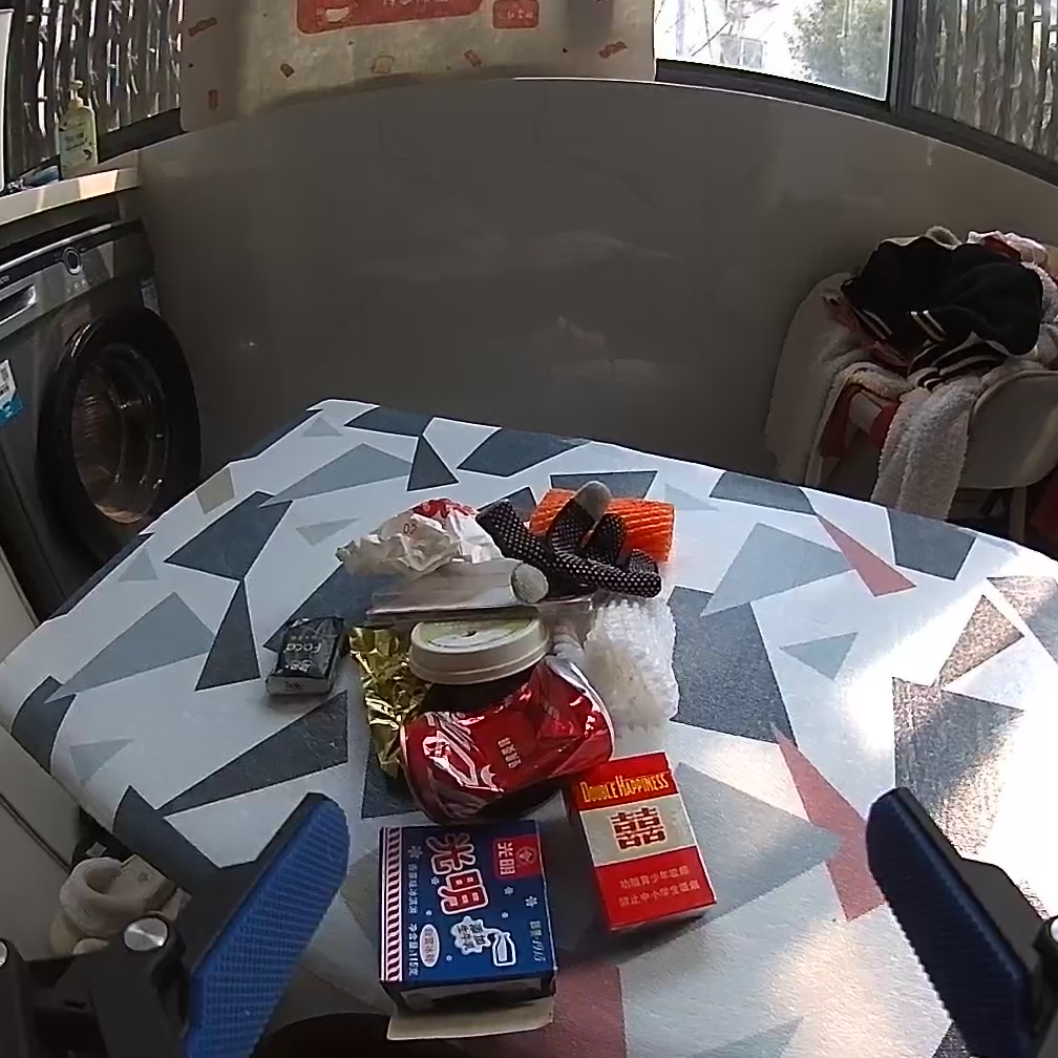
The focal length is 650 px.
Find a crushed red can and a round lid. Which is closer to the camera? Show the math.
Crushed red can: at (504, 752), depth: about 29.7 cm
Round lid: at (480, 649), depth: about 35.6 cm
Depths: 29.7 < 35.6
Closer: crushed red can
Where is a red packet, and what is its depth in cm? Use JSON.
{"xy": [642, 841], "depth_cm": 30.5}
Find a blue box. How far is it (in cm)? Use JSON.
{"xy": [464, 906], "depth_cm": 26.8}
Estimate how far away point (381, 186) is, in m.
0.979
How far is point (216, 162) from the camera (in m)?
0.848
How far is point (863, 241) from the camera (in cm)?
114.9
